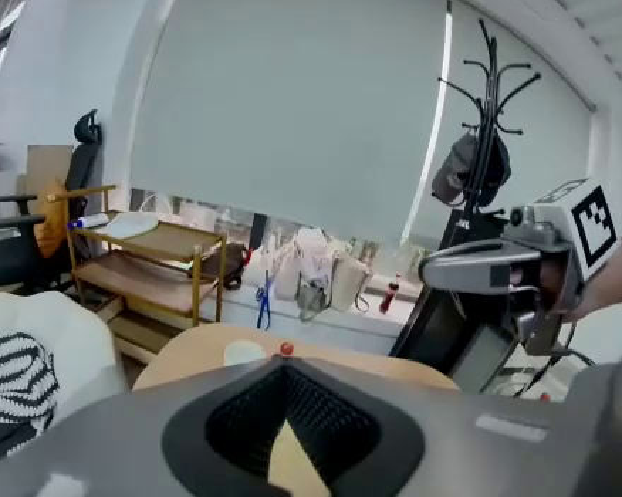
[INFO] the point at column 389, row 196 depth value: 116.1 centimeters
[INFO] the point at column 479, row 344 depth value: 69.2 centimeters
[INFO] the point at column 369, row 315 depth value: 114.3 centimeters
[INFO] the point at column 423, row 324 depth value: 78.4 centimeters
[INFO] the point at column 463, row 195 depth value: 69.2 centimeters
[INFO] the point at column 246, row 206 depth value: 116.1 centimeters
